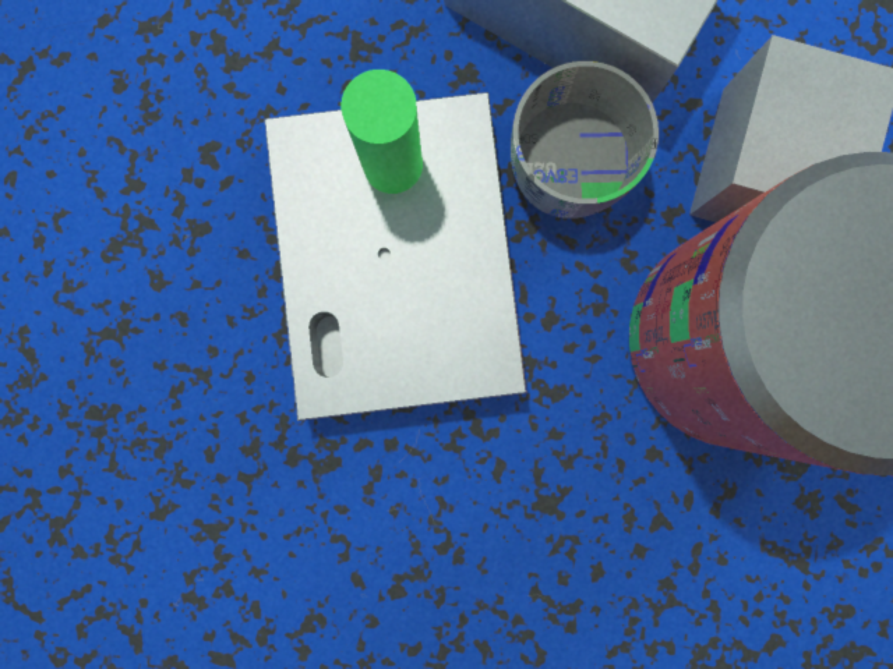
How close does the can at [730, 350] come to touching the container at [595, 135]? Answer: Approx. 24 millimeters.
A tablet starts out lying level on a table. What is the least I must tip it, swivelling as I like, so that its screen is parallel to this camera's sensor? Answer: Approx. 4 degrees.
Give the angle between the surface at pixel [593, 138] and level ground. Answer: Approx. 0 degrees.
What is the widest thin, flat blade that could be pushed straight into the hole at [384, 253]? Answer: Approx. 4 millimeters.
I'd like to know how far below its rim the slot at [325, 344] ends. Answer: Approx. 18 millimeters.
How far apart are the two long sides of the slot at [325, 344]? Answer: Approx. 10 millimeters.
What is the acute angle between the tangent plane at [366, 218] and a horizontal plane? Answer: Approx. 0 degrees.
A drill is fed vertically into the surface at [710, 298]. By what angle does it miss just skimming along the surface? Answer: Approx. 0 degrees.
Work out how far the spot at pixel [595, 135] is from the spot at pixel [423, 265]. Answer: Approx. 76 millimeters.
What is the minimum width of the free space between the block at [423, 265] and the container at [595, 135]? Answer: Approx. 5 millimeters.
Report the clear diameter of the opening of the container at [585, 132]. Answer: Approx. 42 millimeters.
